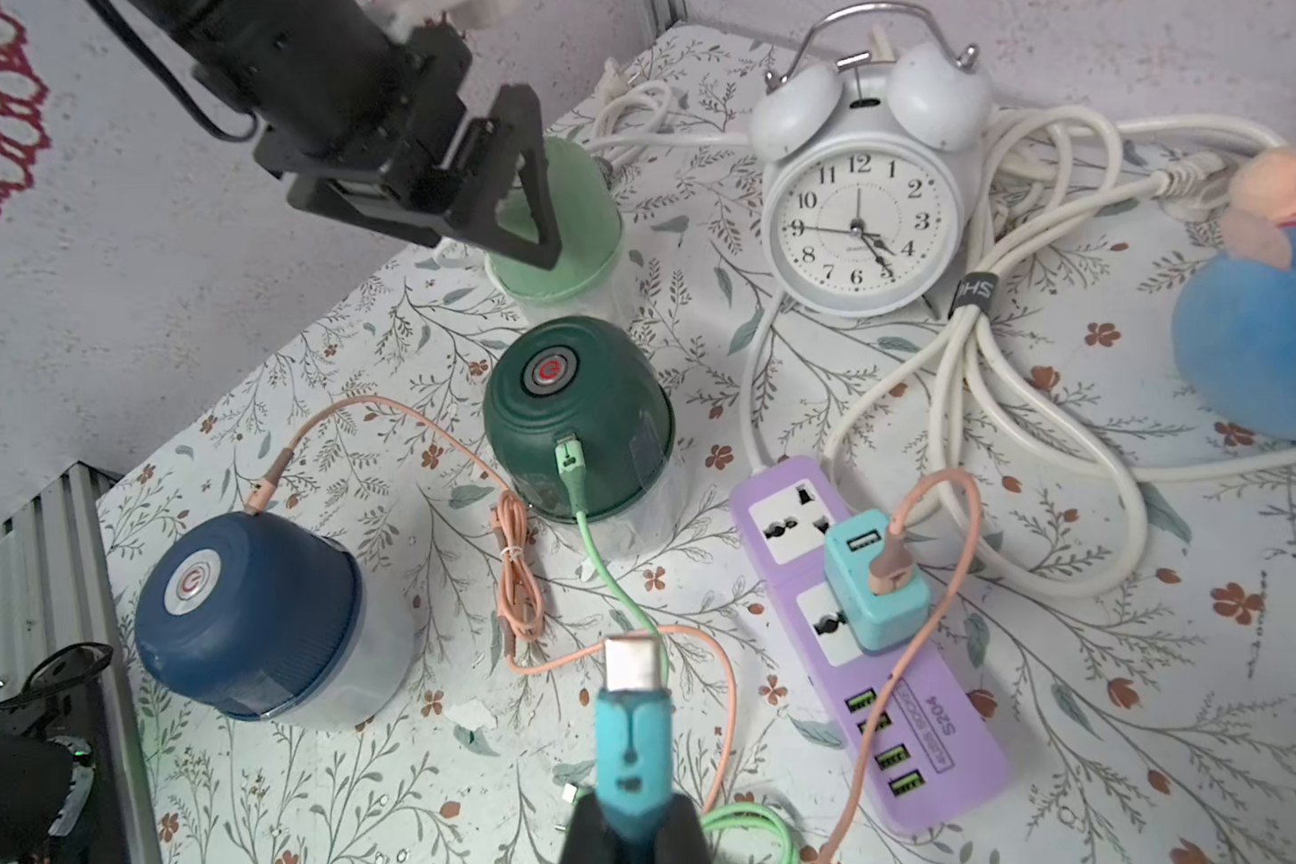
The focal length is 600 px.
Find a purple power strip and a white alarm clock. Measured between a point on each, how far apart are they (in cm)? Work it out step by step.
Purple power strip: pixel (938, 772), depth ≈ 22.8 cm
White alarm clock: pixel (866, 130), depth ≈ 28.5 cm
Offset across the image ≈ 25.9 cm
Depth offset = 28.5 − 22.8 = 5.7 cm
Total distance = √(offset across the image² + depth offset²) = √(25.9² + 5.7²) = 26.5 cm
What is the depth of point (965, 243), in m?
0.349
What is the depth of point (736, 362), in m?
0.389
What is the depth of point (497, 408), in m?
0.271
